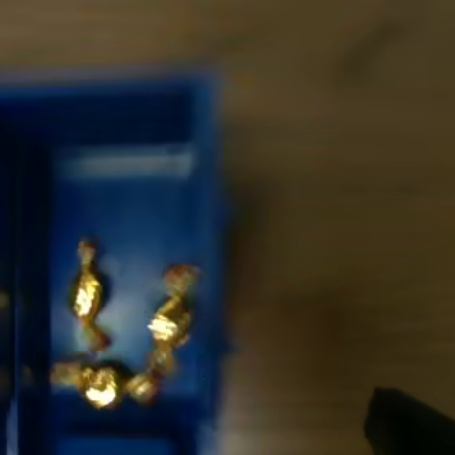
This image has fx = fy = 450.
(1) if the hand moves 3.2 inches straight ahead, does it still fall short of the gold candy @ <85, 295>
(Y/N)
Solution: Y.
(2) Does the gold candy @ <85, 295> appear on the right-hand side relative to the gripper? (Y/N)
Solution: N.
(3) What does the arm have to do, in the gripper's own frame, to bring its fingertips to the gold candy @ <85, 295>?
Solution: 1.7 inches left, 2.4 inches down and 4.9 inches forward.
